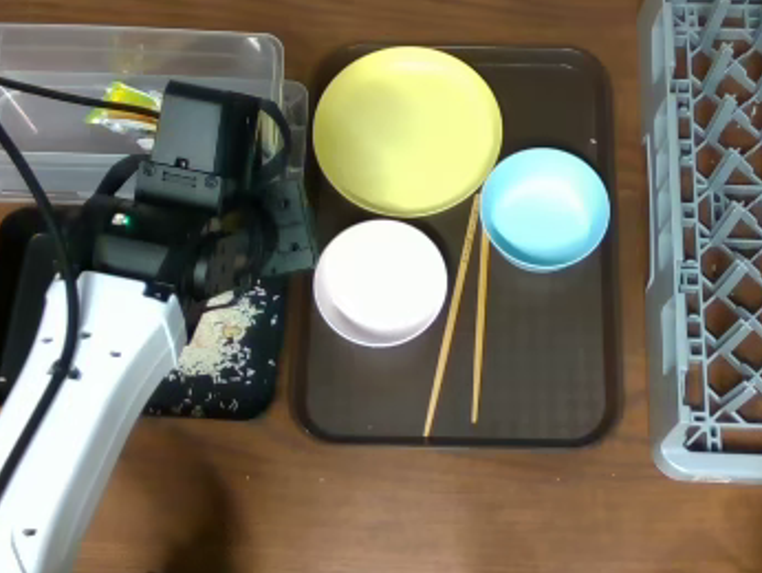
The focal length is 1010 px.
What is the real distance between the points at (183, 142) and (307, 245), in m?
0.15
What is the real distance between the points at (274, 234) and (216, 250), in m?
0.14
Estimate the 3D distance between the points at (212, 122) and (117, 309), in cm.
13.1
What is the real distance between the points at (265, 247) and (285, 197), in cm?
4.2
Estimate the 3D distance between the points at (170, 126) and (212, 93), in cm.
3.1
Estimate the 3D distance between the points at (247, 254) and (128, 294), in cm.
15.0
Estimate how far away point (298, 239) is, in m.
0.70
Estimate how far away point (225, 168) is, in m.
0.61
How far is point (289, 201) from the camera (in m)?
0.70
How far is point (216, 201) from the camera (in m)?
0.59
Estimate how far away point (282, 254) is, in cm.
70.8
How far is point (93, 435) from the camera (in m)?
0.47
